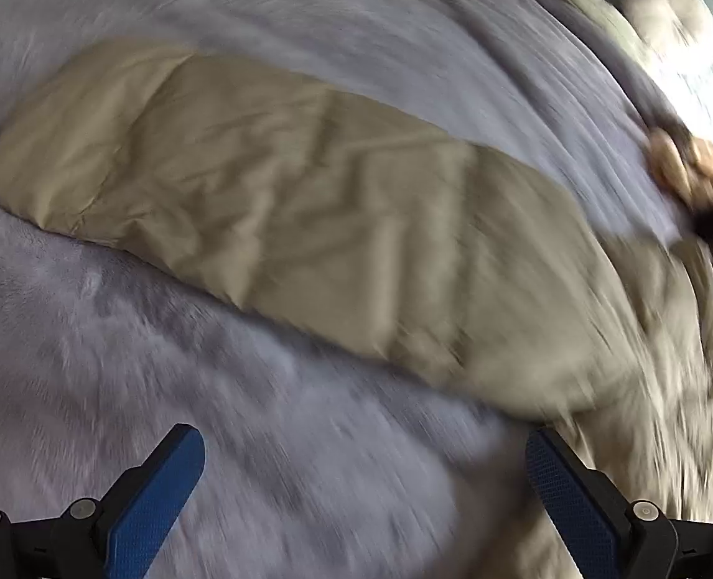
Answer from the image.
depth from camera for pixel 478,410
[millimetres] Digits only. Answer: 174
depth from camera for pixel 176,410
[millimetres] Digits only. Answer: 131
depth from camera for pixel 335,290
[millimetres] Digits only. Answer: 158
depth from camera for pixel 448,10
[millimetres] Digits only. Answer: 360
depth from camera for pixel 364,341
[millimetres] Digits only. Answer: 160
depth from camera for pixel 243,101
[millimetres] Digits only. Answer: 172
